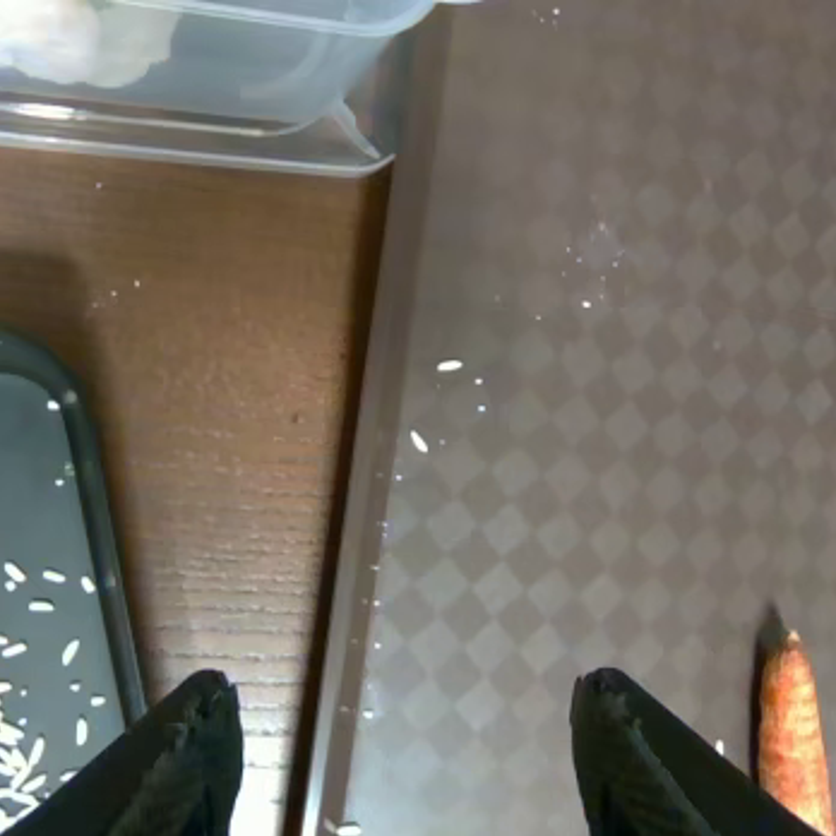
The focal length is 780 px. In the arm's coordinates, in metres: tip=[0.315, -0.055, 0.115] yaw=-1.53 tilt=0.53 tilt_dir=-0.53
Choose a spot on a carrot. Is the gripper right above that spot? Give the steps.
Carrot: at (791, 748)
Where the gripper would land: (256, 549)
Error right in the image ~ 0.164 m
Error up in the image ~ -0.066 m
Image right, in the arm's axes = (cos(yaw), sin(yaw)) = (cos(-1.53), sin(-1.53)) = (0.041, -0.999)
Image up, in the arm's axes = (-sin(yaw), cos(yaw)) = (0.999, 0.041)
Move = error right * image right + error up * image up = 0.164 * (0.041, -0.999) + (-0.066) * (0.999, 0.041) = (-0.059, -0.167) m
New position = tip + move = (0.315, -0.055) + (-0.059, -0.167) = (0.256, -0.222) m
Distance to move = sqrt((-0.059)**2 + (-0.167)**2) = 0.177 m
Lined up (within 0.02 m)? 0.177 >= 0.02, so no
